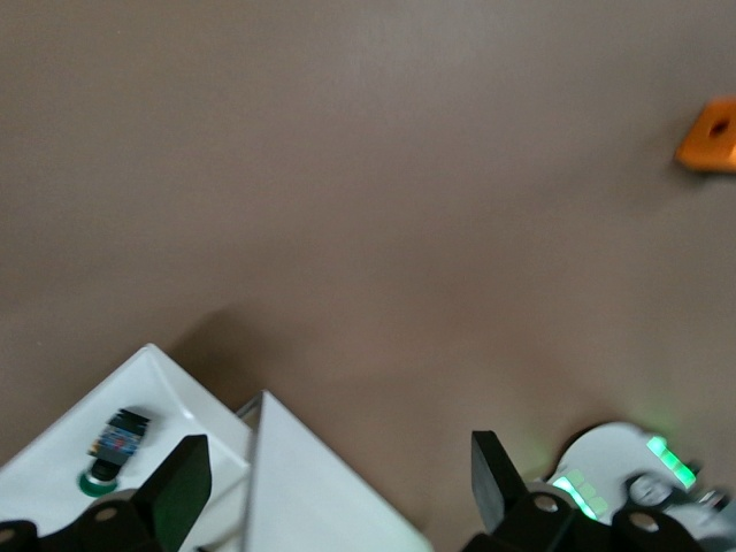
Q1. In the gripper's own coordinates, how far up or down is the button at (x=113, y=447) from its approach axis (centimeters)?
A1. Move the gripper 13.2 centimeters down.

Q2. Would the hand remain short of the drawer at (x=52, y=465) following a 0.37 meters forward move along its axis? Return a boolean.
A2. false

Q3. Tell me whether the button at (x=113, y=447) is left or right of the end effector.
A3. left

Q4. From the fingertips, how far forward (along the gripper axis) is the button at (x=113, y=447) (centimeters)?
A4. The button at (x=113, y=447) is 24.6 centimeters ahead.

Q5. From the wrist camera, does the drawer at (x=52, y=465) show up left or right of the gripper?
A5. I'd say left.

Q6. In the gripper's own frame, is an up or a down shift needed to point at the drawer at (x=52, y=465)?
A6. Go down.

